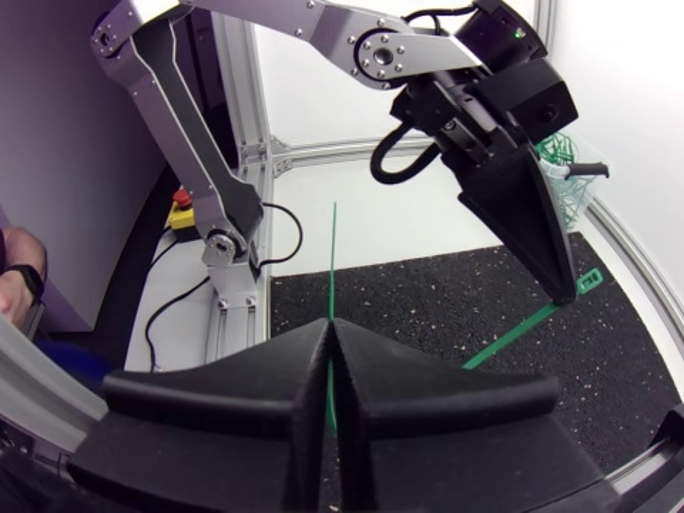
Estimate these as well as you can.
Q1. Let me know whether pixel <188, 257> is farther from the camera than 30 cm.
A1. yes

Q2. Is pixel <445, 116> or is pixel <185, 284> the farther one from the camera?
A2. Probably pixel <185, 284>.

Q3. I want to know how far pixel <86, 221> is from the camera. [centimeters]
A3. About 123.4 cm from the camera.

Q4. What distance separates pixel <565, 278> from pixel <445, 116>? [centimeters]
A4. Estimated: 10.0 cm.

